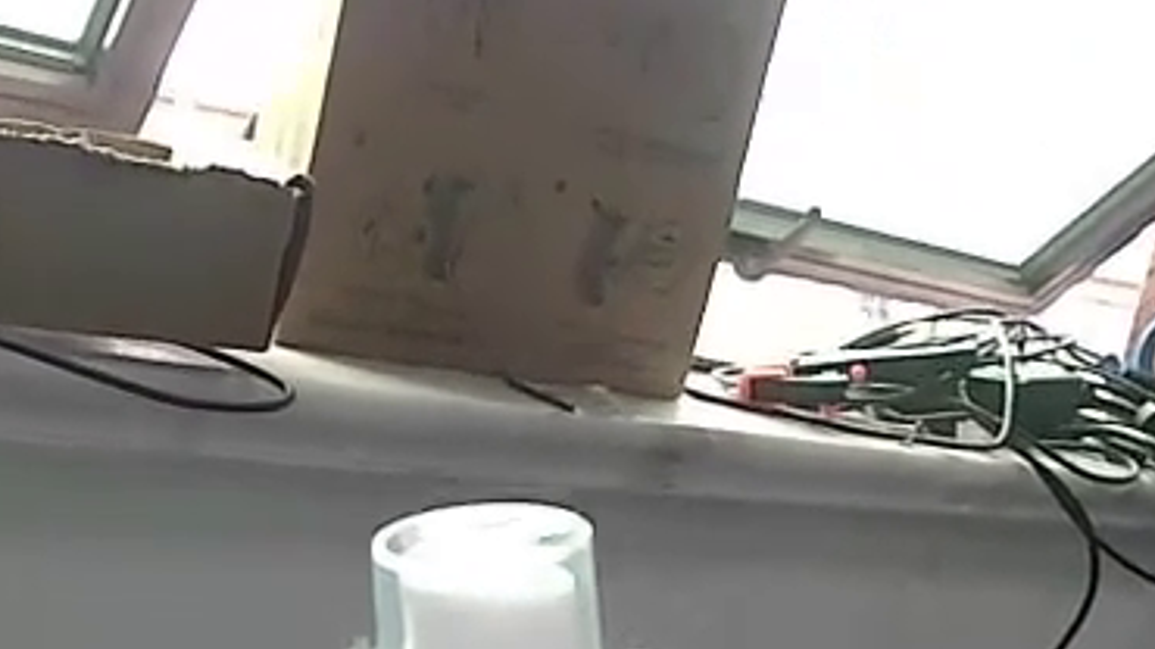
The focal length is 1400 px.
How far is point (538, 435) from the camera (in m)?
0.52
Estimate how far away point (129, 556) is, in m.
0.46
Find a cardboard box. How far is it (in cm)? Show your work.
Position in the image: (516, 113)
Edges: (301, 62), (739, 174)
Size in pixels = sqrt((739 - 301)**2 + (174 - 62)**2) = 452 px
Actual size ~ 18.6 cm
Depth = focal length * actual size / size in pixels = 1400 * 18.6 / 452 = 57.6 cm
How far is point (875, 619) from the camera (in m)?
0.66
